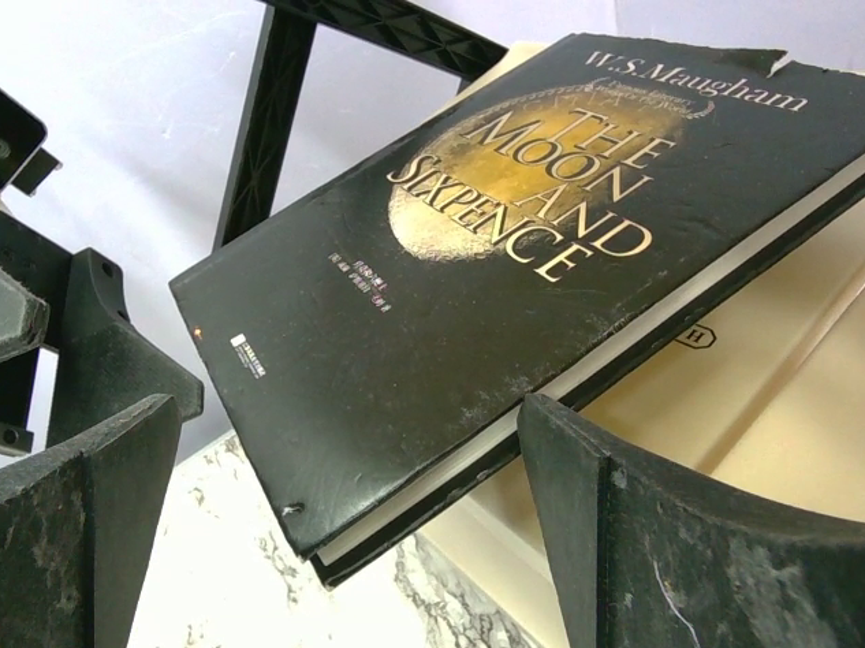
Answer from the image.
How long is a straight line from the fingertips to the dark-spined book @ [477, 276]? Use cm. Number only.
6
